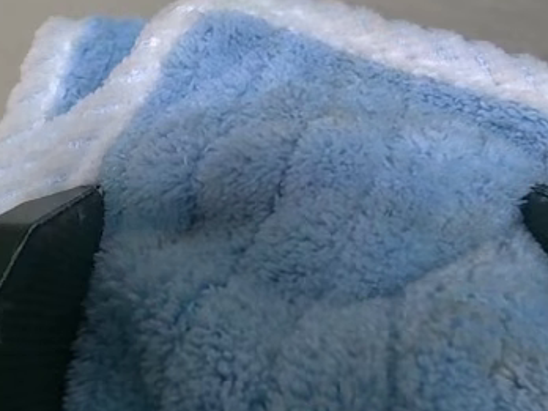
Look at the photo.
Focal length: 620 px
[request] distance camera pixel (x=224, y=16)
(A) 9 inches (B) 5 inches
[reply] B
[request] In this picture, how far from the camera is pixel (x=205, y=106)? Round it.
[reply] 4 inches
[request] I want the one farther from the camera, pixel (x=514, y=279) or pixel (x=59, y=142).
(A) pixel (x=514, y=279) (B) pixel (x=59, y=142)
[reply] B
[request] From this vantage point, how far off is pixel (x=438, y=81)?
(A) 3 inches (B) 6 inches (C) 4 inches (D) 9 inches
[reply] C
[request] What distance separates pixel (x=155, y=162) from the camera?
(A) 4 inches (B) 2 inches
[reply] A
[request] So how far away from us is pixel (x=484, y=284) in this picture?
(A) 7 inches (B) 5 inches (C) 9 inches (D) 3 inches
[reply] D
